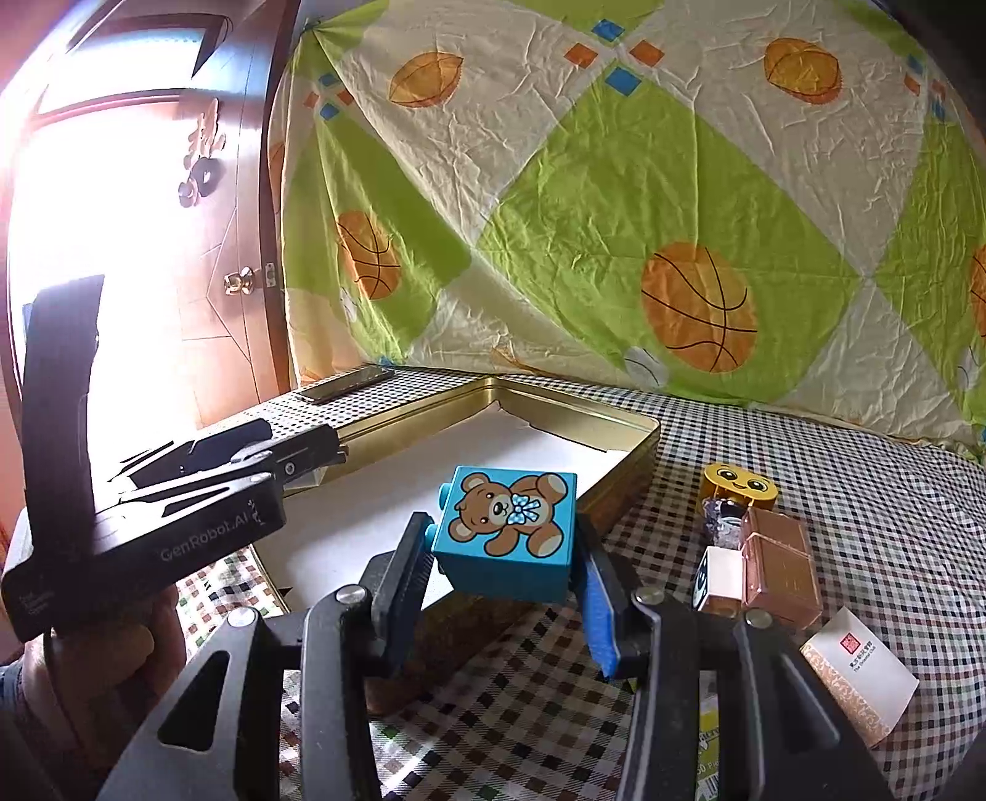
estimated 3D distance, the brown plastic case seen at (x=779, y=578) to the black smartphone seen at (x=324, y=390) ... 579 mm.
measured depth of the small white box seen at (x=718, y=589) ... 148 mm.
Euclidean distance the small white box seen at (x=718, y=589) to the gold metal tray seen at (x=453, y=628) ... 125 mm.
